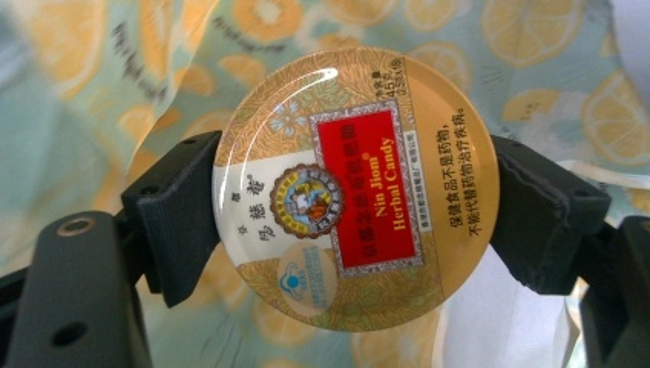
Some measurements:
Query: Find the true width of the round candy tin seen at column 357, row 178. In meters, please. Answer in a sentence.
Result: To fit around the round candy tin seen at column 357, row 178, the fingers should spread 0.065 m.
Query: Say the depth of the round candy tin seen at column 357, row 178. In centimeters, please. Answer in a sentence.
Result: The camera sees the round candy tin seen at column 357, row 178 at a depth of 7.4 cm.
